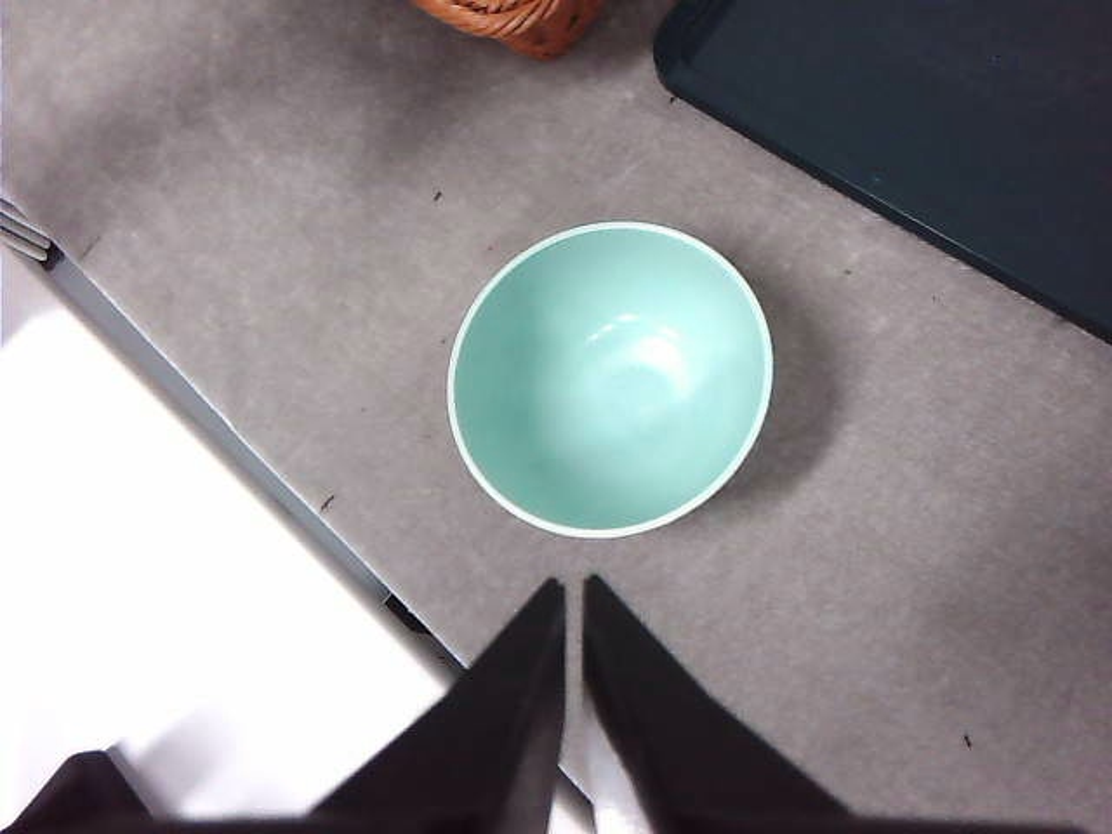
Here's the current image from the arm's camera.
How far is the bowl at (612, 365) from where the picture was taken?
about 34.1 cm
What's the actual width across the bowl at (612, 365)?
about 12.5 cm
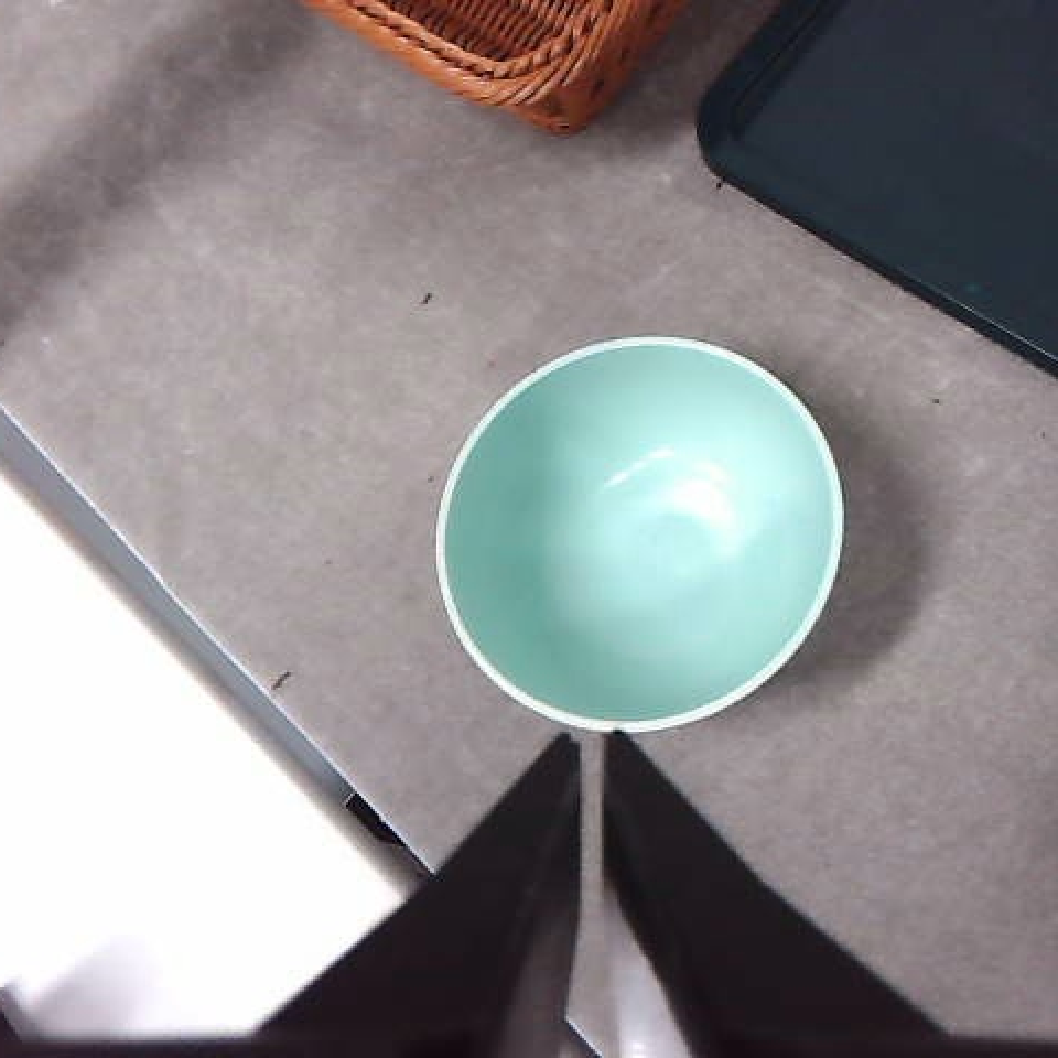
How far is the bowl at (640, 523) from where the picture was taken?
about 34.4 cm
